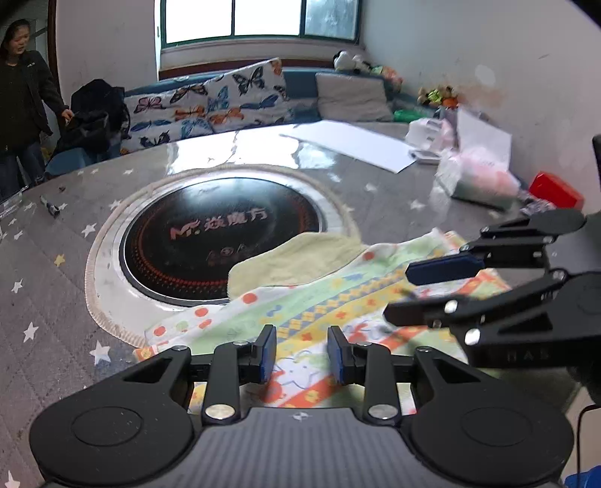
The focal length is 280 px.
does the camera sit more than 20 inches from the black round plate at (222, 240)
nope
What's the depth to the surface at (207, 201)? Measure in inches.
about 13.1 inches
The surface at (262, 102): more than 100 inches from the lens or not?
nope
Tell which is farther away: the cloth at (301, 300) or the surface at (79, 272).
the surface at (79, 272)
